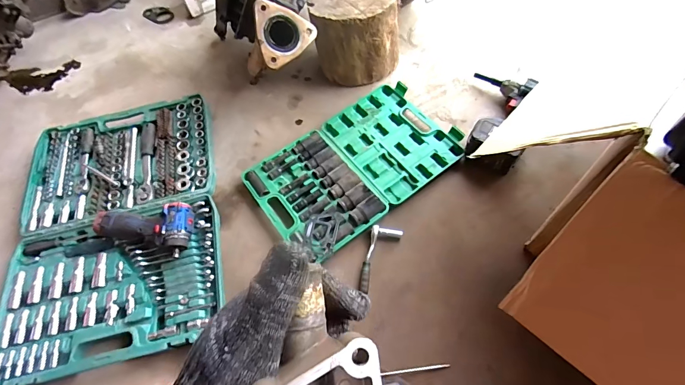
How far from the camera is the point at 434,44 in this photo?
1.060 meters

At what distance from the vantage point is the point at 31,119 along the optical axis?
1035 mm

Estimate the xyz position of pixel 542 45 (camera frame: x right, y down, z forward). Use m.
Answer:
(0.529, -0.389, 0.929)

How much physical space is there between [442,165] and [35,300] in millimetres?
928

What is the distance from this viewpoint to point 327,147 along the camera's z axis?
2.825ft

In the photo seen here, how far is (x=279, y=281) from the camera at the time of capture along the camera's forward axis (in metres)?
0.186

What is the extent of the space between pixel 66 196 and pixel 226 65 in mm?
561

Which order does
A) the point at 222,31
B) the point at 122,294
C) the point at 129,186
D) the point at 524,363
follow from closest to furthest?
1. the point at 524,363
2. the point at 122,294
3. the point at 129,186
4. the point at 222,31

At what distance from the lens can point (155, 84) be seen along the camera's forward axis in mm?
1072

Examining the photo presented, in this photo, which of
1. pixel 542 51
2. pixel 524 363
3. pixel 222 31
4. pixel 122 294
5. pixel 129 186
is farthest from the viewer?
pixel 222 31

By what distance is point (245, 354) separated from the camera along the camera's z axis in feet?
0.593

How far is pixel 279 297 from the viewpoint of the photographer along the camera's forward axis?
0.607ft

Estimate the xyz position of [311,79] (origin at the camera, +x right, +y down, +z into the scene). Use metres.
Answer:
(-0.091, -0.338, 1.047)

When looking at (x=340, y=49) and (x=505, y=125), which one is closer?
(x=505, y=125)

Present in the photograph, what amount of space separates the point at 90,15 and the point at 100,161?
757 mm

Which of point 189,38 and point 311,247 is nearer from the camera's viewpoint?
point 311,247

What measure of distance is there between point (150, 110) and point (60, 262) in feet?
1.406

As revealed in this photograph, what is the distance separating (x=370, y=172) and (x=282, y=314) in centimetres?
67.2

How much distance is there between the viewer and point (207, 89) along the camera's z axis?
3.390ft

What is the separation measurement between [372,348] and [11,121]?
53.44 inches

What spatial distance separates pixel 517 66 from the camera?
993 millimetres

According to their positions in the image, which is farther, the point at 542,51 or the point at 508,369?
the point at 542,51

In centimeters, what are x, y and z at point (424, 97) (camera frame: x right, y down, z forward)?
(22.4, -26.1, 95.9)
